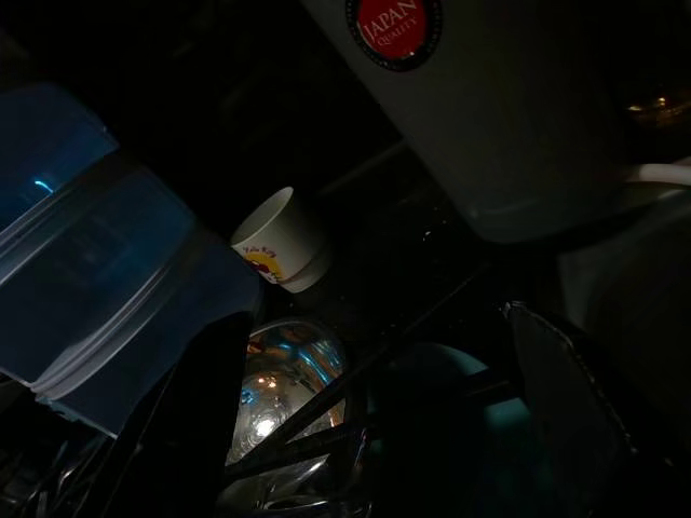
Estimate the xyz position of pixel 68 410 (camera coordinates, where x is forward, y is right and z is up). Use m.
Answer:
(0.376, -0.231, -0.137)

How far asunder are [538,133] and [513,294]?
0.104 metres

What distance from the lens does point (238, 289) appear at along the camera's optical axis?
45.2cm

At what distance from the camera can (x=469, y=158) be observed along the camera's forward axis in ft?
0.806

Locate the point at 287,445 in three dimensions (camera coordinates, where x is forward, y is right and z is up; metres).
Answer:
(0.207, -0.025, -0.092)

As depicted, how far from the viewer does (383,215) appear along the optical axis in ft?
1.448

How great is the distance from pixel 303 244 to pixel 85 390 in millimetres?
227

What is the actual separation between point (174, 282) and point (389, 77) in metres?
0.285

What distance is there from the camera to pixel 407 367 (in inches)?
10.81

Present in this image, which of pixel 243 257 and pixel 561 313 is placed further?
pixel 243 257

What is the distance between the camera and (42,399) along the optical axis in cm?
37.5

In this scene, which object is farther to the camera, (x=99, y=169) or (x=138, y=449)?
(x=99, y=169)

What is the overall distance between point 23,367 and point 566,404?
0.416 m

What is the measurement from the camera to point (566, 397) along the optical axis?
0.271 ft

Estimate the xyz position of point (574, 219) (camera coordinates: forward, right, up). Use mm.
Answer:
(276, 146, 18)

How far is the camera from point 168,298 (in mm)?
408

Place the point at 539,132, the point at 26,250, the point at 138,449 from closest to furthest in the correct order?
the point at 138,449
the point at 539,132
the point at 26,250

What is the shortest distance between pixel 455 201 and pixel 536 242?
0.209 feet

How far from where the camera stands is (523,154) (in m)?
0.250

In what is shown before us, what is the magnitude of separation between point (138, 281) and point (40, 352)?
0.304ft

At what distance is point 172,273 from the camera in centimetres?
41.4

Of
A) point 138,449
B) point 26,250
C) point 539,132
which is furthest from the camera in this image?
point 26,250

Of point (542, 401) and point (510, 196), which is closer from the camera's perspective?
point (542, 401)
